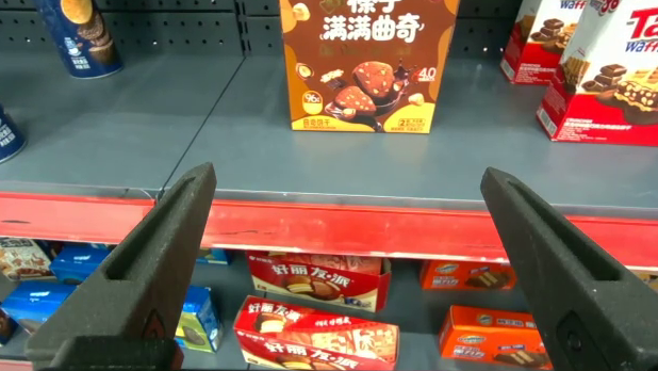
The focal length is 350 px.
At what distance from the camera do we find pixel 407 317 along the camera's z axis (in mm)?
653

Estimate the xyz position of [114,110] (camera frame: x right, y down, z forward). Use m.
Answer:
(-0.243, -0.085, 0.390)

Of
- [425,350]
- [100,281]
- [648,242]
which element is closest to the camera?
[100,281]

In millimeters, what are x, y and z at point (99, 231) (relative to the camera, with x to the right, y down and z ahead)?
(-200, 40, 299)

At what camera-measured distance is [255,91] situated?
0.426 meters

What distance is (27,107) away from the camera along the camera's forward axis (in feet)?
1.309

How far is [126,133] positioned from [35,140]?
8.9 cm

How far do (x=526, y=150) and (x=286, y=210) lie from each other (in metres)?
0.227

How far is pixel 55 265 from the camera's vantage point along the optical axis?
0.586m

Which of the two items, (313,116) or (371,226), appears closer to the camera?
(371,226)

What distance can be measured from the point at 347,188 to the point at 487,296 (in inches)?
21.13

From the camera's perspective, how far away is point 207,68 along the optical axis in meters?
0.479

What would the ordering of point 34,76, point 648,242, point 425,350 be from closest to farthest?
point 648,242 < point 34,76 < point 425,350

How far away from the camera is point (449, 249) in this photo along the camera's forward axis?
27.7 centimetres

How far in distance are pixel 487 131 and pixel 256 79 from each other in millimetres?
285

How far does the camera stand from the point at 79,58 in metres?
0.434

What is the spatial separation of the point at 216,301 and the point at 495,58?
63.9 cm

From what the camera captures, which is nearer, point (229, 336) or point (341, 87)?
point (341, 87)

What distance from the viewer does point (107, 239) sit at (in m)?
0.302

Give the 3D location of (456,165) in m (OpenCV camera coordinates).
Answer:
(0.112, -0.017, 0.306)

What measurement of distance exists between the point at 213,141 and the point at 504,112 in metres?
0.307

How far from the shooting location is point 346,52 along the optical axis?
29.3 centimetres
